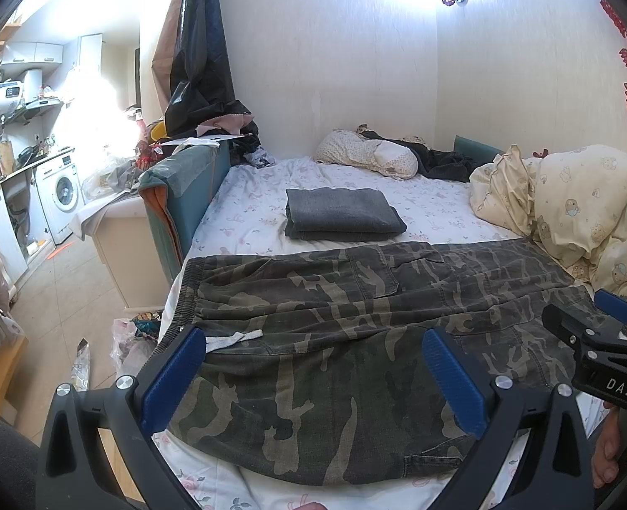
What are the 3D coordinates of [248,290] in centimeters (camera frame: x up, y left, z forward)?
(-6.5, 11.6, 45.1)

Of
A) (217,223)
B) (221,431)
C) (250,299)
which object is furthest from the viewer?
(217,223)

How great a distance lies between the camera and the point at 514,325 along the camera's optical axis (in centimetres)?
35.1

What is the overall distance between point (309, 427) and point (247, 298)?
0.249 m

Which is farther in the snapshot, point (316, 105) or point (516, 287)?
point (316, 105)

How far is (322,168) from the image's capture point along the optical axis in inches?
50.82

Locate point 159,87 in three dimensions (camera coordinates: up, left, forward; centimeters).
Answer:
(76.1, 70.5, 83.2)

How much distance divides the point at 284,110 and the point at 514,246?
4.861 ft

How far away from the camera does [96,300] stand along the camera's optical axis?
1.011 m

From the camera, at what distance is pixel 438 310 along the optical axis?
38.9cm

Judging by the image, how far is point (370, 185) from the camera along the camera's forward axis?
1031 millimetres

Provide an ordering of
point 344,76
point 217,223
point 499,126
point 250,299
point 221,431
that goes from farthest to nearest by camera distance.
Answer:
point 344,76
point 499,126
point 217,223
point 250,299
point 221,431

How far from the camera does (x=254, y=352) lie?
12.53 inches

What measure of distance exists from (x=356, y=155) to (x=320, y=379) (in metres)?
1.224

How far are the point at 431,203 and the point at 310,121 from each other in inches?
41.46

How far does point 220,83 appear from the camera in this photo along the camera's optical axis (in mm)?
1069

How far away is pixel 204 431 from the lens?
0.223 meters

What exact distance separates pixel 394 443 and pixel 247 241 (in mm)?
508

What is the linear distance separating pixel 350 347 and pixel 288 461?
0.174 metres

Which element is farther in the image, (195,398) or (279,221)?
(279,221)

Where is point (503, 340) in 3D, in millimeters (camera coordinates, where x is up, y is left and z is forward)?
(-147, -325, 333)

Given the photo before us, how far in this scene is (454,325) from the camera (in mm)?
362

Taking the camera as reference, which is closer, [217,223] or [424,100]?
[217,223]
